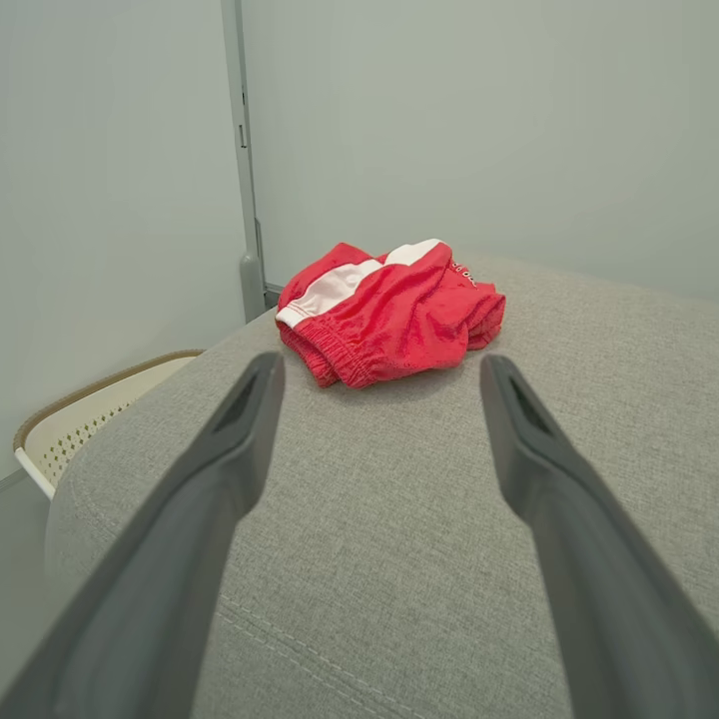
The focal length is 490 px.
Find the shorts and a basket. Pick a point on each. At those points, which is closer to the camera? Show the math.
Shorts: pixel (386, 311), depth ≈ 36.1 cm
Basket: pixel (93, 410), depth ≈ 73.4 cm
Depths: 36.1 < 73.4
Closer: shorts
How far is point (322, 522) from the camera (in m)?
0.268
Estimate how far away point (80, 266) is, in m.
0.661
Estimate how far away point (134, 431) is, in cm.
33.9
